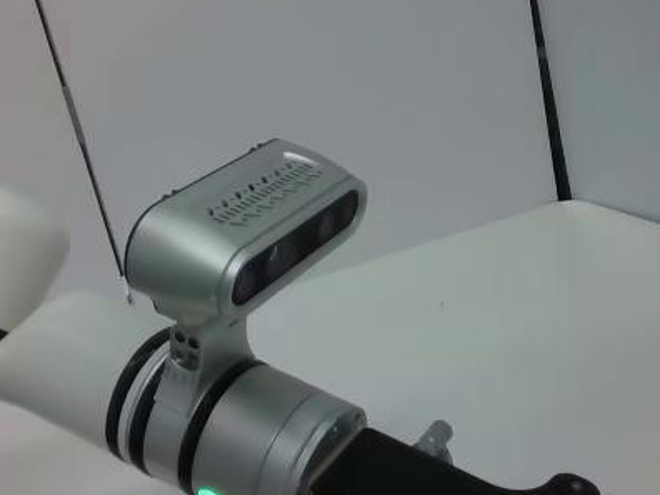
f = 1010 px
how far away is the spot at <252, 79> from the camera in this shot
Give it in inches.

32.2 in

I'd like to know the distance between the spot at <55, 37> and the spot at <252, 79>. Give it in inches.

6.0 in

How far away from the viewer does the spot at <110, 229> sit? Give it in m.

0.824 m

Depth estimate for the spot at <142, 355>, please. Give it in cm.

38.6 cm

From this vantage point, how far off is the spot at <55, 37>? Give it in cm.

77.1 cm

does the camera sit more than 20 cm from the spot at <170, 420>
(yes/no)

yes

